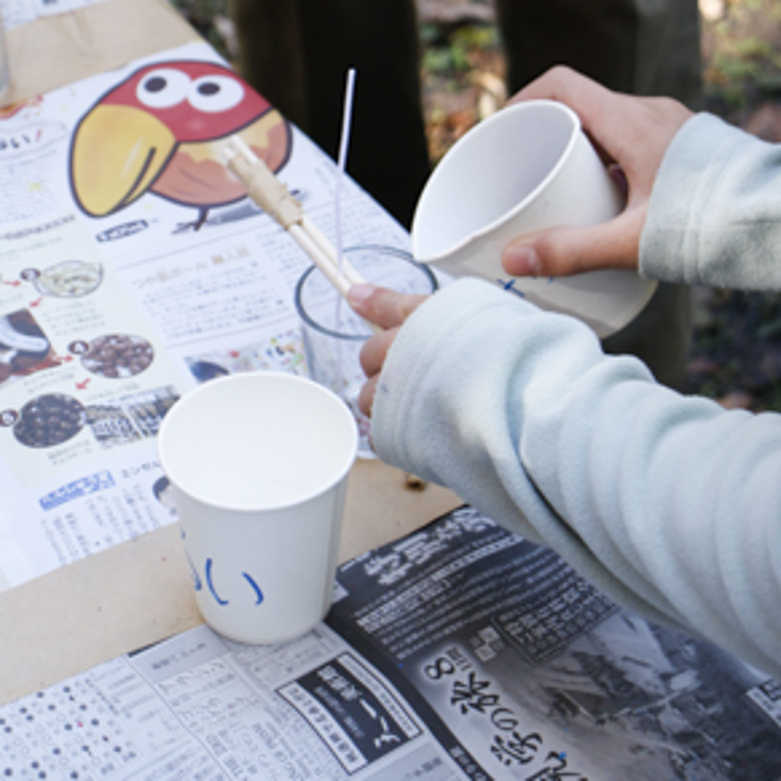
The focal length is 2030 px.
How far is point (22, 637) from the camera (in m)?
0.715
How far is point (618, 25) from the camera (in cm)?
116.6
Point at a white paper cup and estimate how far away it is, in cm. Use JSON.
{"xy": [261, 500], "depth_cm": 73.0}
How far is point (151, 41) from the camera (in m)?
0.971
